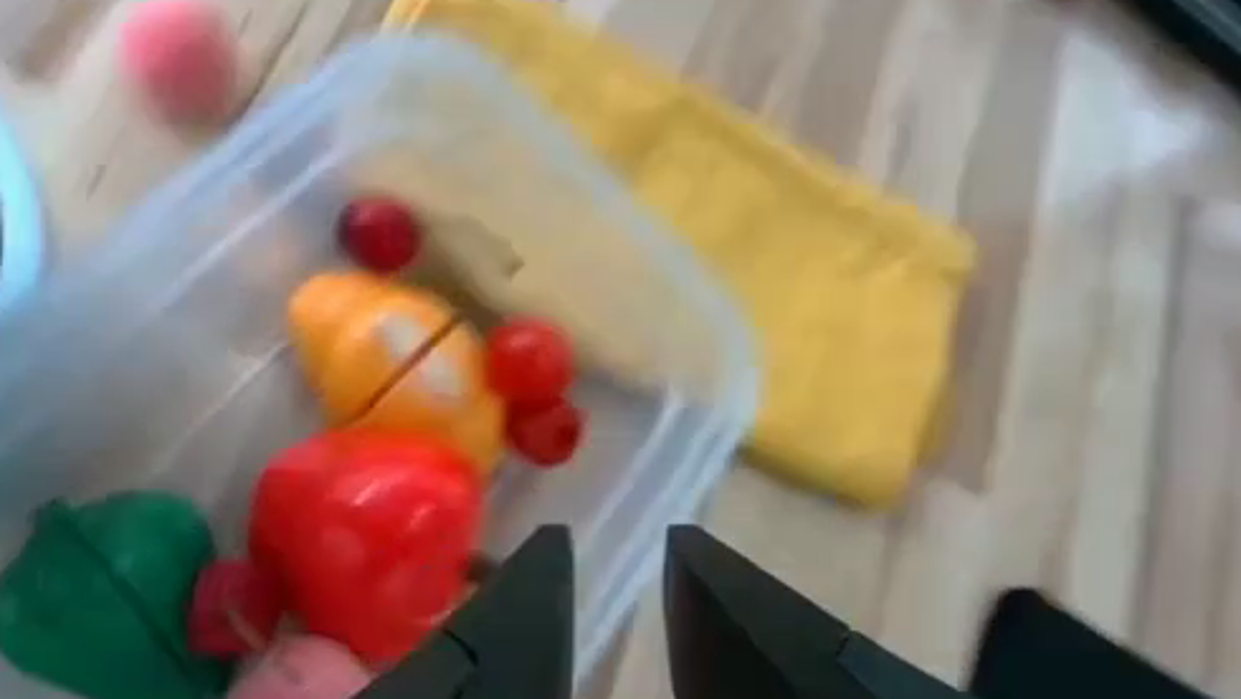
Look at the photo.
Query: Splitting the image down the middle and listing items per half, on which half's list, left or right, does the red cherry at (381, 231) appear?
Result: Left
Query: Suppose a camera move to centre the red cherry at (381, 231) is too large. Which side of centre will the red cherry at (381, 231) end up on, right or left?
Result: Right
